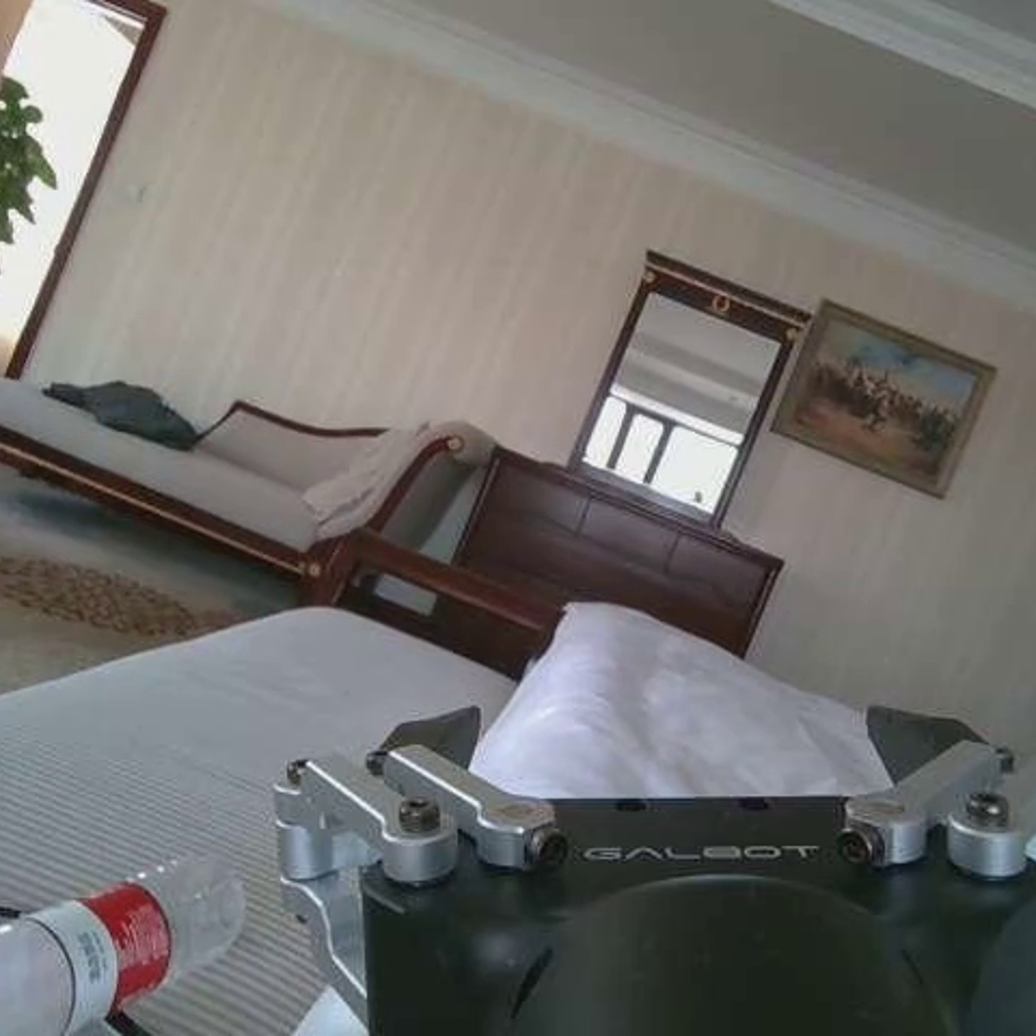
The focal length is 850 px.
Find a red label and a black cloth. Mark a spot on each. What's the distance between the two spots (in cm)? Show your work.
Red label: at (130, 911), depth ≈ 44.8 cm
Black cloth: at (124, 409), depth ≈ 310.8 cm
Difference across the image ≈ 172.5 cm
Depth difference = 310.8 - 44.8 = 266.0 cm
Straight-line distance = √(difference across the image² + depth difference²) = √(172.5² + 266.0²) = 317.0 cm
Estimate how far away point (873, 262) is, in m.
3.635
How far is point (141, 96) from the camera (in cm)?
360.0
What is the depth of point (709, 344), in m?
3.596
